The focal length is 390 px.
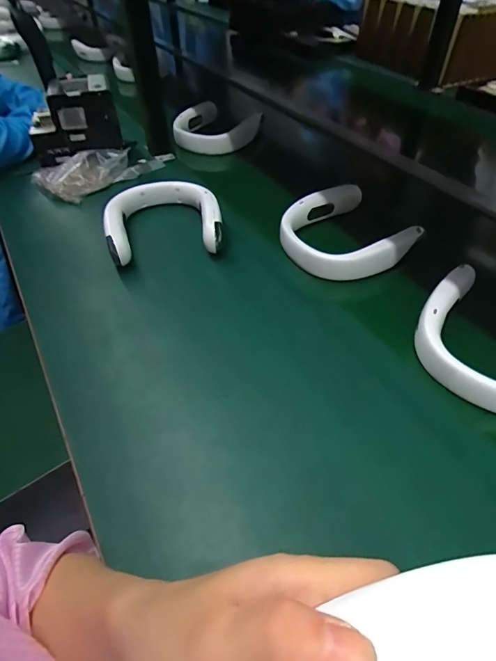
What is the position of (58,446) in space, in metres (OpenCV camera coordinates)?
(-0.325, 0.200, 0.674)

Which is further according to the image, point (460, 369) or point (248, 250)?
point (248, 250)

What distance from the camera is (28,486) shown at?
64.9cm

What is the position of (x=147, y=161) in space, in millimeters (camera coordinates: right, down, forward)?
(-221, -371, 860)

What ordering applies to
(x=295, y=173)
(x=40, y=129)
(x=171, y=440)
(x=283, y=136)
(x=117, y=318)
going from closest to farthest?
(x=171, y=440) < (x=117, y=318) < (x=40, y=129) < (x=283, y=136) < (x=295, y=173)

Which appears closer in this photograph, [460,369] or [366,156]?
[460,369]

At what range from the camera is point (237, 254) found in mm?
643

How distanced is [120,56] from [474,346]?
56.69 inches

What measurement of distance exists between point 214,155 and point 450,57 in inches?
35.87

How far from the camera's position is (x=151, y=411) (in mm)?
435

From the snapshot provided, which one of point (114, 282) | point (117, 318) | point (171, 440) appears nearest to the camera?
point (171, 440)

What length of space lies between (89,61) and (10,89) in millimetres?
497

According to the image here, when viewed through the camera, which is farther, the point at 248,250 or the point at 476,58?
the point at 476,58

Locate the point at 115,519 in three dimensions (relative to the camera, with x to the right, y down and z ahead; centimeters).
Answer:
(-12.9, 18.5, 38.3)

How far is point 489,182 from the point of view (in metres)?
1.633

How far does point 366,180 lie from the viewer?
1.449 metres

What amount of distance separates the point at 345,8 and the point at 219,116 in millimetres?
1465

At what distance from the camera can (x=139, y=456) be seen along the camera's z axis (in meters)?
0.407

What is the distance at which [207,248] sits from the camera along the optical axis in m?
0.630

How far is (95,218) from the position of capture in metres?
0.717

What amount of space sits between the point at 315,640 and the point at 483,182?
6.438ft

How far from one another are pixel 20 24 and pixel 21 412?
2.180ft

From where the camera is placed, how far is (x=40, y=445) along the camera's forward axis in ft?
2.209
